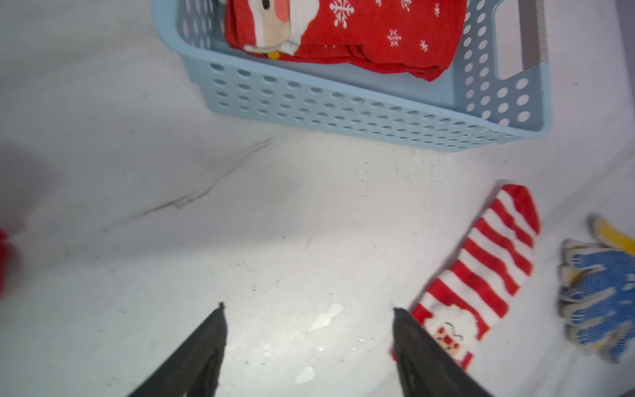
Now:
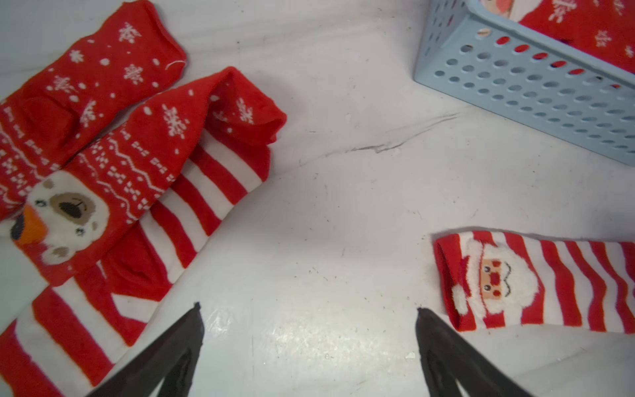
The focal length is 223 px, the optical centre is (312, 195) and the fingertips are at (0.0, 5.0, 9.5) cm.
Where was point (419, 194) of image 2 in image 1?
[241, 241]
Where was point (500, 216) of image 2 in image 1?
[336, 236]
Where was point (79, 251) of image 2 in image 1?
out of view
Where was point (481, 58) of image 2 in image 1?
[245, 89]
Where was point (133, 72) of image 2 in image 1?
out of view
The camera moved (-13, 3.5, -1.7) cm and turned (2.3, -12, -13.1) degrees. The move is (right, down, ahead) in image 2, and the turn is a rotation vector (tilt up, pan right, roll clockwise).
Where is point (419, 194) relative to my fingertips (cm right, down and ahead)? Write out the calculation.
In image 1: (241, 241)
Lens distortion: small
With the camera's turn undone = (241, 241) rotated by (-2.3, 12, 13.1) degrees = (280, 236)
Shift in x = 280 − 419 = -139 px
Pixels from centre = 280 − 312 = -32 px
Depth = (focal length × move right − pixels from centre × move ahead) / shift = (223 × (-13) − (-32) × (-1.7)) / (-139) = (-2899 − 54.4) / (-139) = -2953.4 / (-139) = 21.2 cm
Right of the camera = (x − centre x) × depth / focal length = (419 − 312) × 21.2 / 223 = 10.2 cm
Down from the camera = (y − centre y) × depth / focal length = (194 − 195) × 21.2 / 223 = -0.1 cm
From the fingertips = (right, down, depth) − fingertips = (10.2, -0.1, 21.2) − (0.0, 5.0, 9.5) = (10.2, -5.1, 11.7) cm
Between the fingers? no
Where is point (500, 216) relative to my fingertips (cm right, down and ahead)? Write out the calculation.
In image 1: (336, 236)
Lens distortion: small
With the camera's turn undone = (336, 236) rotated by (-2.3, 12, 13.1) degrees = (373, 257)
Shift in x = 373 − 500 = -127 px
Pixels from centre = 373 − 312 = 61 px
Depth = (focal length × move right − pixels from centre × move ahead) / shift = (223 × (-13) − 61 × (-1.7)) / (-127) = (-2899 − (-103.7)) / (-127) = -2795.3 / (-127) = 22.0 cm
Right of the camera ≈ 18.6 cm
Down from the camera ≈ 1.9 cm
From the fingertips = (right, down, depth) − fingertips = (18.6, 1.9, 22.0) − (0.0, 5.0, 9.5) = (18.6, -3.1, 12.5) cm
Between the fingers? no
